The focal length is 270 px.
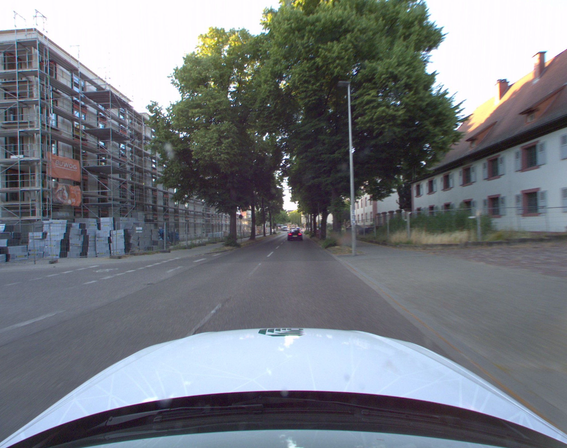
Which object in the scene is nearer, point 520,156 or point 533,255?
point 533,255

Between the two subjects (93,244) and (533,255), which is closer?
(533,255)

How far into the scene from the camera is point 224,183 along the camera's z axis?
24.2 meters

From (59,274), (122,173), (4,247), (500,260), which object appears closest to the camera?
(500,260)

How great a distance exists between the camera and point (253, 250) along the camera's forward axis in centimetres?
1989

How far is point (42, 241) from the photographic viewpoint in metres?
16.9

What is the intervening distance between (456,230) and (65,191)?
2684 centimetres

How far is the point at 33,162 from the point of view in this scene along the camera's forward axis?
1871 centimetres

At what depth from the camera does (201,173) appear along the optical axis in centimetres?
2249

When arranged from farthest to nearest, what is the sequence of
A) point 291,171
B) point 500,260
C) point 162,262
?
point 291,171 → point 162,262 → point 500,260

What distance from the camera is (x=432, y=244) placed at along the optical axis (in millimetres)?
14441

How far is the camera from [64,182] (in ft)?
71.3

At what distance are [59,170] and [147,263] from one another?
13825 mm

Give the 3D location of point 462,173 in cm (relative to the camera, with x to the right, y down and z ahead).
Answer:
(1611, -448, 2519)

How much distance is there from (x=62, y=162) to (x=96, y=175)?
4.06 meters

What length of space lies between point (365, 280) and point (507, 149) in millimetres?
19715

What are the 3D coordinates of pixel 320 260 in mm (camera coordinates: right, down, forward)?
(1618, 1611, 12407)

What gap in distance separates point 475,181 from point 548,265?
60.2 feet

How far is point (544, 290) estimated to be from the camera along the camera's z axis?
5.53 meters

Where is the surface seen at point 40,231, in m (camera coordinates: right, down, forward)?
(-15.88, 0.47, 17.51)

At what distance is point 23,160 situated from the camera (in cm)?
1829

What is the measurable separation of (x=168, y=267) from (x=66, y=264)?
575cm

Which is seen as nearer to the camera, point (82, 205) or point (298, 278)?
point (298, 278)
